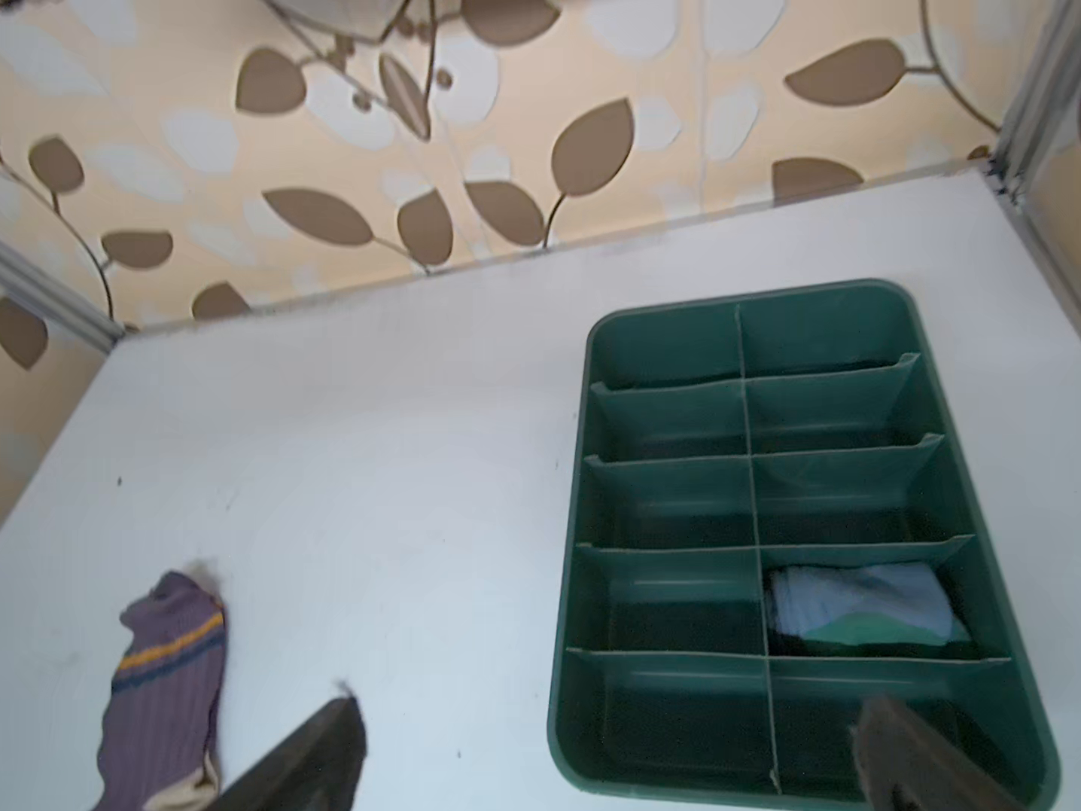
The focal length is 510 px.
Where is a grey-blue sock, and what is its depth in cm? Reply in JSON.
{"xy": [862, 606], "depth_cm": 28.6}
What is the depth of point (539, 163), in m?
0.55
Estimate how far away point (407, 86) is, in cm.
48.6
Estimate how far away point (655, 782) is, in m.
0.26
